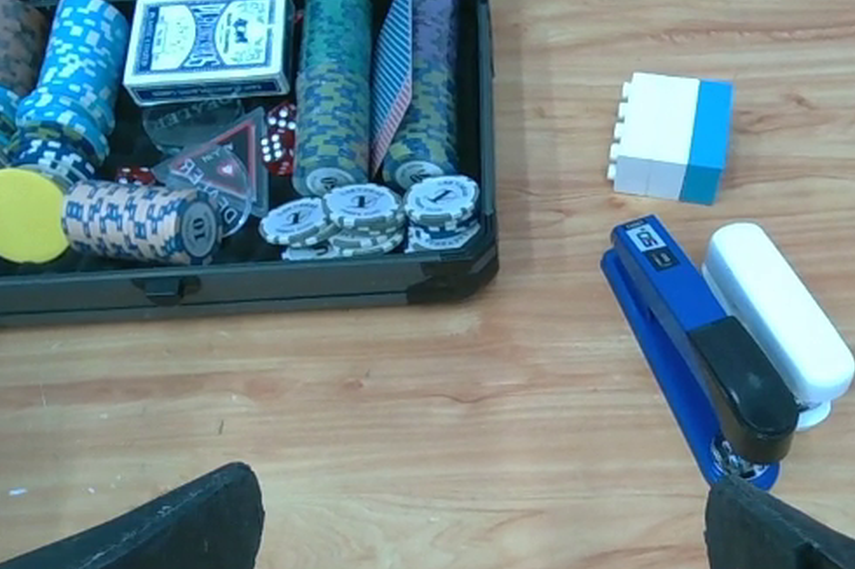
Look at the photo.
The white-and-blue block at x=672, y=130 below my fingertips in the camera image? no
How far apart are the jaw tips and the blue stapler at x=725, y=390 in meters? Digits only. 0.200
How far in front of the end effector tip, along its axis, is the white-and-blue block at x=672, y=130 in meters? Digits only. 0.298
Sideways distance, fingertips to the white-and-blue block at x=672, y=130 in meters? right 0.096
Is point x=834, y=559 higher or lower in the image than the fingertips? lower
